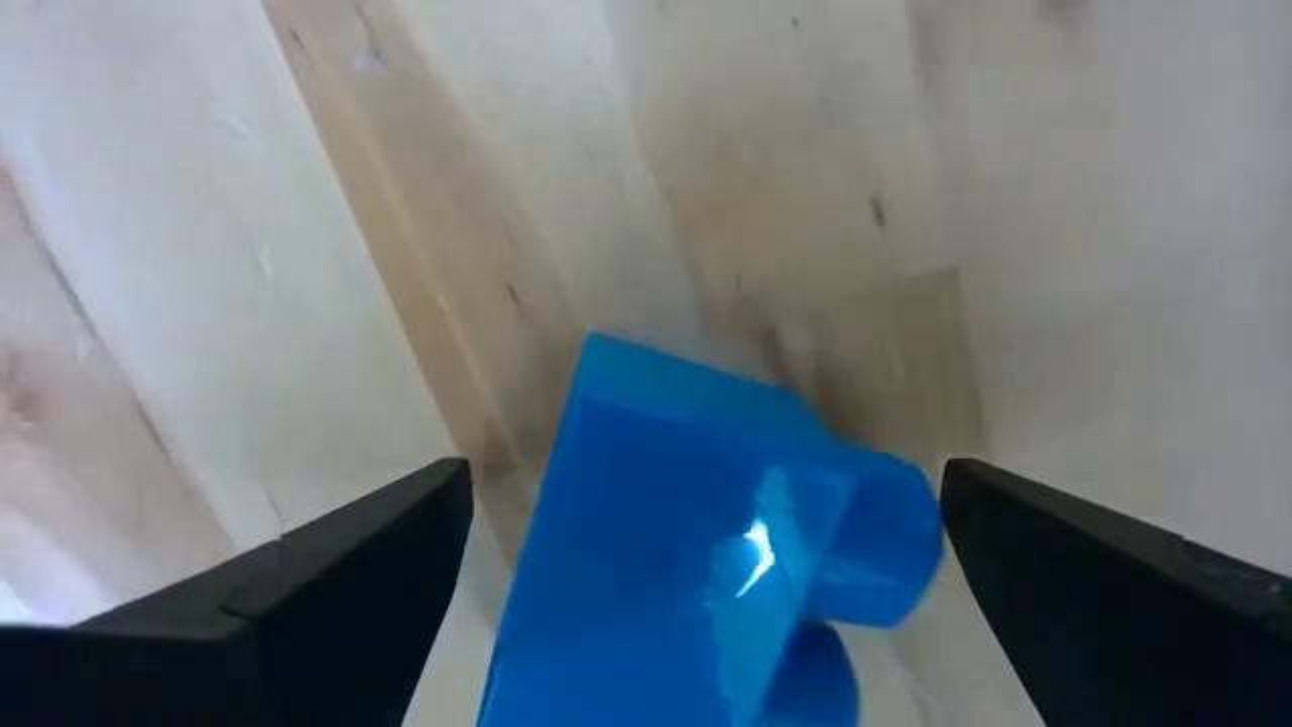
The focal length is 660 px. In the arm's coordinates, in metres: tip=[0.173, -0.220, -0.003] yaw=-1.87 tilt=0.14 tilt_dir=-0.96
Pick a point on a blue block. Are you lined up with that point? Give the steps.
Blue block: at (733, 532)
Going straight down, the gripper lands at: (712, 483)
Offset right in the image ≈ -0.001 m
Offset up in the image ≈ 0.003 m
Image right, in the arm's axes = (cos(yaw), sin(yaw)) = (cos(-1.87), sin(-1.87)) = (-0.295, -0.956)
Image up, in the arm's axes = (-sin(yaw), cos(yaw)) = (0.956, -0.295)
Move = offset right × image right + offset up × image up = -0.001 × (-0.295, -0.956) + 0.003 × (0.956, -0.295) = (0.003, 0.000) m
Target = tip + move = (0.173, -0.220) + (0.003, 0.000) = (0.176, -0.220) m
Distance to move = √(0.003² + 0.000²) = 0.003 m
Lined up (within 0.02 m)? 0.003 < 0.02, so yes
